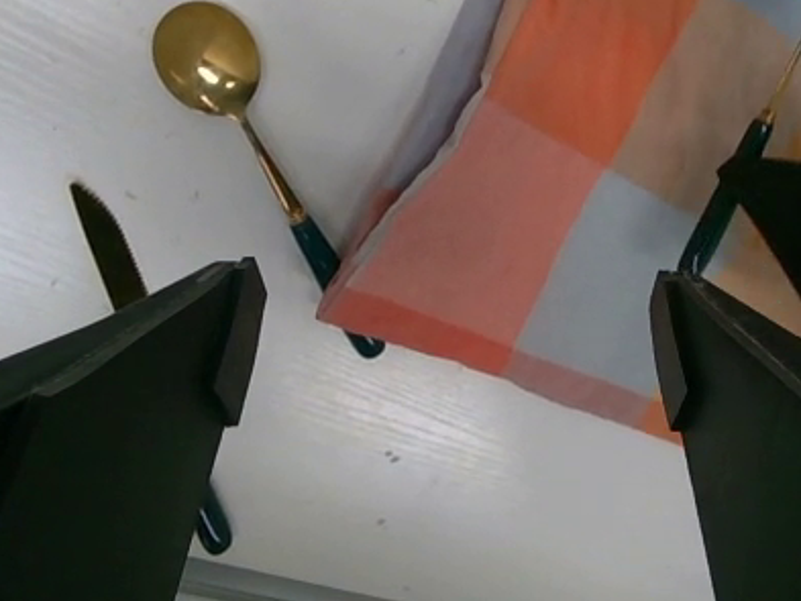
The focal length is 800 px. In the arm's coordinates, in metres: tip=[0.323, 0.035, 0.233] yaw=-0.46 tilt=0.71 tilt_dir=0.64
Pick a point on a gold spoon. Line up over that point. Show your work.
Gold spoon: at (204, 47)
Going straight down, the gripper lands at: (285, 109)
Gap right in the image ≈ -0.032 m
Gap up in the image ≈ 0.029 m
Image right, in the arm's axes = (cos(yaw), sin(yaw)) = (cos(-0.46), sin(-0.46)) = (0.896, -0.444)
Image up, in the arm's axes = (-sin(yaw), cos(yaw)) = (0.444, 0.896)
Move = gap right · image right + gap up · image up = -0.032 · (0.896, -0.444) + 0.029 · (0.444, 0.896) = (-0.016, 0.040) m
New position = tip + move = (0.323, 0.035) + (-0.016, 0.040) = (0.307, 0.075) m
Length of the move = √((-0.016)² + 0.040²) = 0.043 m
Lined up already (within 0.02 m)? 0.043 ≥ 0.02, so no
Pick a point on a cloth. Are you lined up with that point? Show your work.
Cloth: at (630, 25)
Going straight down, the gripper lands at: (285, 109)
Gap right in the image ≈ 0.164 m
Gap up in the image ≈ 0.036 m
Image right, in the arm's axes = (cos(yaw), sin(yaw)) = (cos(-0.46), sin(-0.46)) = (0.896, -0.444)
Image up, in the arm's axes = (-sin(yaw), cos(yaw)) = (0.444, 0.896)
Move = gap right · image right + gap up · image up = 0.164 · (0.896, -0.444) + 0.036 · (0.444, 0.896) = (0.163, -0.041) m
New position = tip + move = (0.323, 0.035) + (0.163, -0.041) = (0.486, -0.006) m
Length of the move = √(0.163² + (-0.041)²) = 0.168 m
Lined up (within 0.02 m)? 0.168 ≥ 0.02, so no
